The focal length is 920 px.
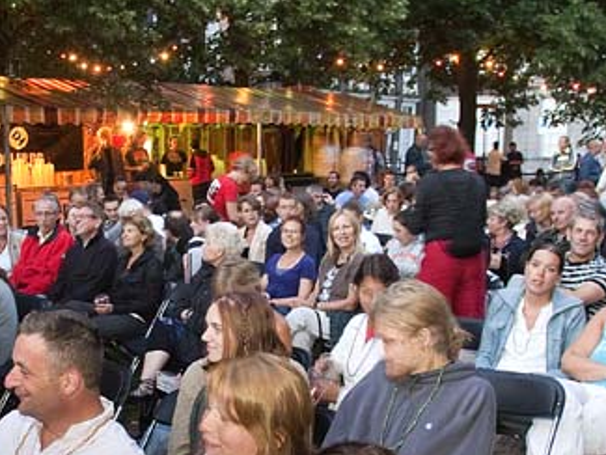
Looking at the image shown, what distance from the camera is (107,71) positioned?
17.4 metres

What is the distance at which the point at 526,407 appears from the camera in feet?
14.4

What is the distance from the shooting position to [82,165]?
20373mm

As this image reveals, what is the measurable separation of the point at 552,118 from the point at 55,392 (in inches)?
963

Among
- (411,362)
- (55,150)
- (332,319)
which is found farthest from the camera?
(55,150)

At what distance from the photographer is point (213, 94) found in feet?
67.9

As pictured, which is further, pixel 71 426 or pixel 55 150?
pixel 55 150

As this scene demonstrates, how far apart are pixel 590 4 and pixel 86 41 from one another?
11.9m

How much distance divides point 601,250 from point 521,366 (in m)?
2.95

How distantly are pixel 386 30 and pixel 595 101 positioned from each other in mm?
5859

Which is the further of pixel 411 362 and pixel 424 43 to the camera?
pixel 424 43

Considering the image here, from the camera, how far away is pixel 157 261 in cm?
741

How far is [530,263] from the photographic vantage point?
5301 mm

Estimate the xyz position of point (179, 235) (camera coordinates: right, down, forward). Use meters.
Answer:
(-1.32, 0.09, 9.77)

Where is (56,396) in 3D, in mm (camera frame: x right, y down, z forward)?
(-781, 535, 2833)

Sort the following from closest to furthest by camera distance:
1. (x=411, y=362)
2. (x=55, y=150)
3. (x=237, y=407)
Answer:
(x=237, y=407) < (x=411, y=362) < (x=55, y=150)

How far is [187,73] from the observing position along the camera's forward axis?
70.7 feet

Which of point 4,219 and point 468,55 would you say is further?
point 468,55

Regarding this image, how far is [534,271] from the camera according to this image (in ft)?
17.4

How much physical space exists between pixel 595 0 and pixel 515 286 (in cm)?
1962

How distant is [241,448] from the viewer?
2542 mm

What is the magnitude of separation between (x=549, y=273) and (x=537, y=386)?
3.46 ft

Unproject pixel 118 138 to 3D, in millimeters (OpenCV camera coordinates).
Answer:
(-4044, -1932, 20017)
